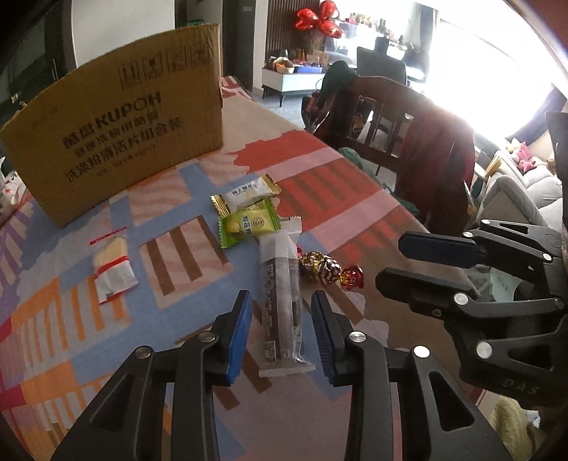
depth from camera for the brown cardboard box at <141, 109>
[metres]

0.137 metres

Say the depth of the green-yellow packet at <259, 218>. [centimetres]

15.6 centimetres

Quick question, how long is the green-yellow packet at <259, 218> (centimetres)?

4.5 centimetres

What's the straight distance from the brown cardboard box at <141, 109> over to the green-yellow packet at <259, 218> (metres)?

0.149 metres

